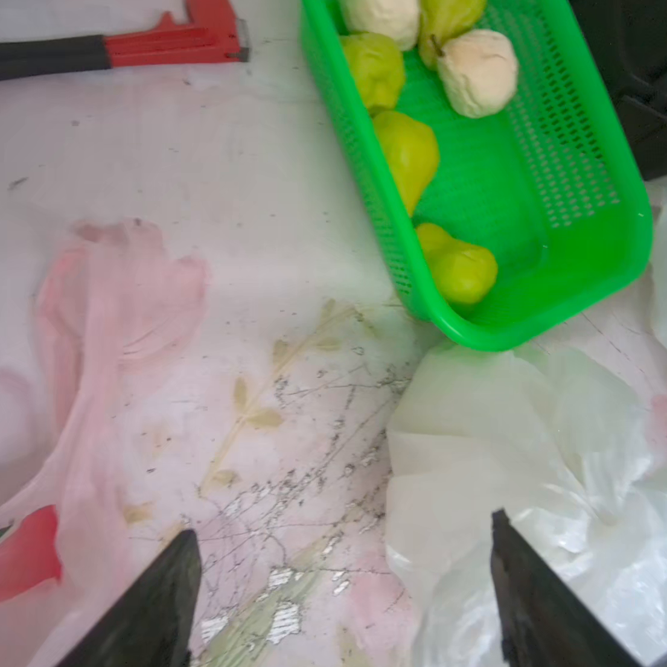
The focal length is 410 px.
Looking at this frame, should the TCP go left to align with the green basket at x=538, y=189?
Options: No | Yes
No
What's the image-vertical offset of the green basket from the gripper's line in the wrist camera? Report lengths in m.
up 0.008 m
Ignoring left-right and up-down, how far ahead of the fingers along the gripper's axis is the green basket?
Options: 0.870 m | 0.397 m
0.397 m
